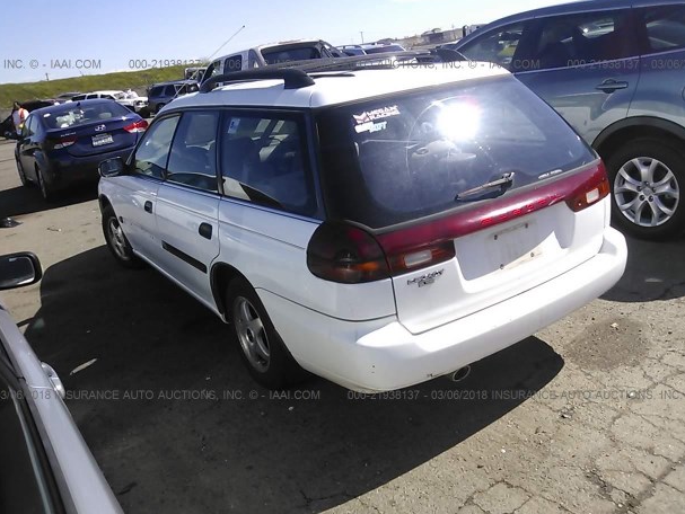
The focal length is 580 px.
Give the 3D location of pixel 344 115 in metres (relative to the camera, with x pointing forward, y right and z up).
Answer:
(2.70, 0.01, 0.66)

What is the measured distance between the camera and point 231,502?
266 cm

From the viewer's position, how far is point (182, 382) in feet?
12.2

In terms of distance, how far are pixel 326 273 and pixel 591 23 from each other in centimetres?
417

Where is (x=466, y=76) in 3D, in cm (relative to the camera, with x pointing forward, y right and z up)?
(310, 67, 97)

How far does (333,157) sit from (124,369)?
233cm

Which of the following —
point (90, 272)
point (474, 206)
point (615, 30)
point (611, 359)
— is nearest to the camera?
point (474, 206)

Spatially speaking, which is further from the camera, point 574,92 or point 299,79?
point 574,92

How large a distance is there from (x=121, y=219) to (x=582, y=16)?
466cm

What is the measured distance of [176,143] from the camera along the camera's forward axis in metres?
4.19

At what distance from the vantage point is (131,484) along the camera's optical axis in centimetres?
286

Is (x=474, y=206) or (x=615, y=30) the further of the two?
(x=615, y=30)

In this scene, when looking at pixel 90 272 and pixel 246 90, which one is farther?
pixel 90 272

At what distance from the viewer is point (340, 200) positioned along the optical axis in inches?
101

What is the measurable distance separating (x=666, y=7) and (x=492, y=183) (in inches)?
124

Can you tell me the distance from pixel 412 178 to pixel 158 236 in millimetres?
2494

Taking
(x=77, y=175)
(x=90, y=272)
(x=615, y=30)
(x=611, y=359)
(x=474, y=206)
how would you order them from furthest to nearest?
(x=77, y=175), (x=90, y=272), (x=615, y=30), (x=611, y=359), (x=474, y=206)

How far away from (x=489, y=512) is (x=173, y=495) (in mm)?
1472

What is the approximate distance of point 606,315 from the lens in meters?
3.88

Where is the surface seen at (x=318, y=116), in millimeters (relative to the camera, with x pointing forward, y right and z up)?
(2725, -112, 665)

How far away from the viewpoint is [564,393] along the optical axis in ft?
10.3

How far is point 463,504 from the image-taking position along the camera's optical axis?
2.50 m

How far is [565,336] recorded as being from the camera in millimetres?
3695
